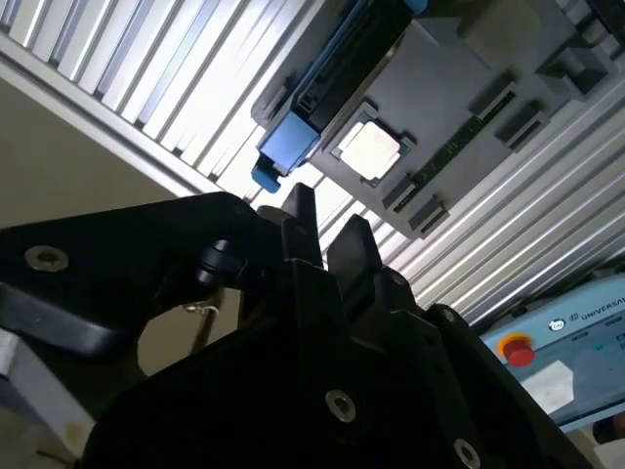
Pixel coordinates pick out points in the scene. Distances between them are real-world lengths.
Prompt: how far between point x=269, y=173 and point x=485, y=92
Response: 22.7cm.

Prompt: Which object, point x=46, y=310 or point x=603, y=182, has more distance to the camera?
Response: Point x=603, y=182.

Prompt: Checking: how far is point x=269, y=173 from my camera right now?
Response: 20.0cm.

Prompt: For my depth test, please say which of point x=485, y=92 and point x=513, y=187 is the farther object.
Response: Point x=513, y=187.

